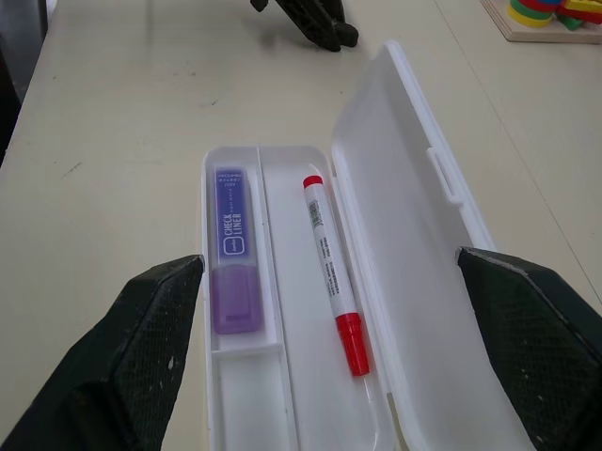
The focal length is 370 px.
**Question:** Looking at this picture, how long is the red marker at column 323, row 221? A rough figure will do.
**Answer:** The true length of the red marker at column 323, row 221, not its pixel size, is 134 mm.

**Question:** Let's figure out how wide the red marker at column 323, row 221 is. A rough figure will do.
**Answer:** A grasp on the red marker at column 323, row 221 requires a jaw opening of about 14 mm.

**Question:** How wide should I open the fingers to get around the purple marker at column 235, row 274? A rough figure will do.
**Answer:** The width of the purple marker at column 235, row 274 is 24 mm.

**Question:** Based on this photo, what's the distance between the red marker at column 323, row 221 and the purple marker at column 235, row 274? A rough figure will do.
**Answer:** The red marker at column 323, row 221 and the purple marker at column 235, row 274 sit about 74 mm from each other.

